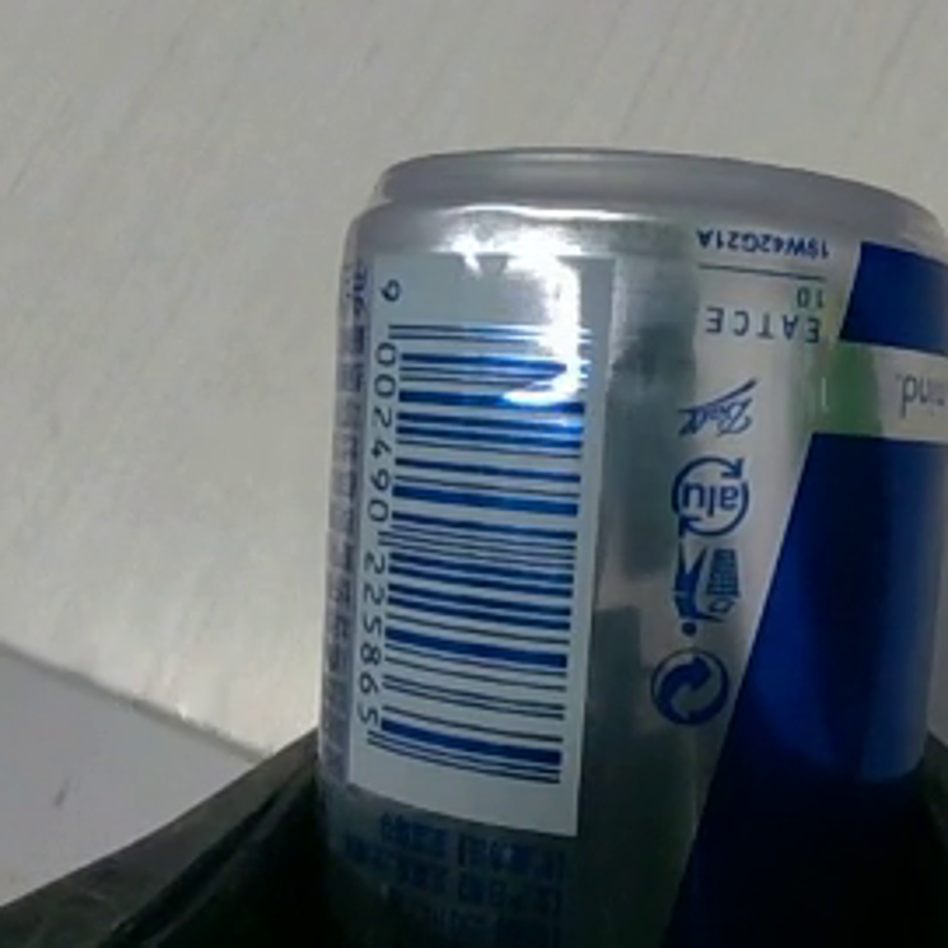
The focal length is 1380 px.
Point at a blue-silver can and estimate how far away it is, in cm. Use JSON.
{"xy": [648, 421], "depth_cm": 9.5}
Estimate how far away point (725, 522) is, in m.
0.097
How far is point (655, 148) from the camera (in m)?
0.189
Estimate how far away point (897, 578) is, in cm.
10.7
